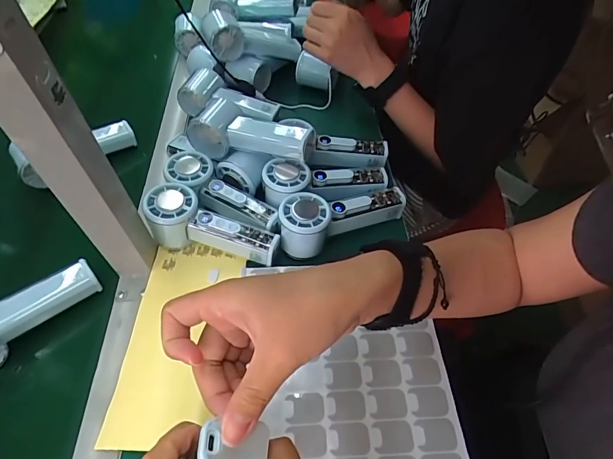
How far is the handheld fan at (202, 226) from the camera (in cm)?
44.8
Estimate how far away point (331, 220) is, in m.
0.426
